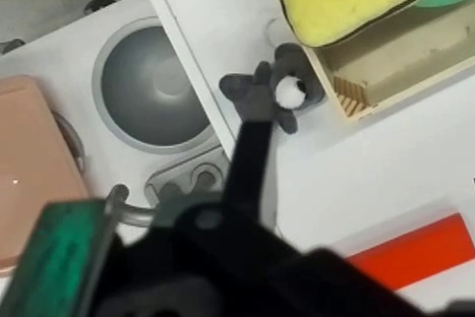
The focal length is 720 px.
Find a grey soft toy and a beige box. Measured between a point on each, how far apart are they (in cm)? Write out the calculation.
Grey soft toy: pixel (273, 92), depth ≈ 43.3 cm
Beige box: pixel (427, 42), depth ≈ 45.8 cm
Offset in the image plane ≈ 10.0 cm
Depth offset = 45.8 − 43.3 = 2.5 cm
Total distance = √(offset in the image plane² + depth offset²) = √(10.0² + 2.5²) = 10.3 cm
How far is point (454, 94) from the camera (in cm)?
46.6
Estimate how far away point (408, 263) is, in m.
0.472
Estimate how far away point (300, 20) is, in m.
0.365
